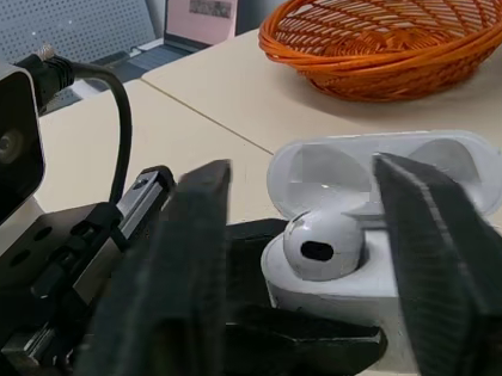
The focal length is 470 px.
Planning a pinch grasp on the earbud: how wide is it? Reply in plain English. Edge to edge, the earbud spans 0.7 in.
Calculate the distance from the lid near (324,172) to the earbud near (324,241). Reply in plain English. The vector from the lid near (324,172) to the earbud near (324,241) has a length of 0.9 in.
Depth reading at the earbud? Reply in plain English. The camera's distance to the earbud comes out to 4.3 in.
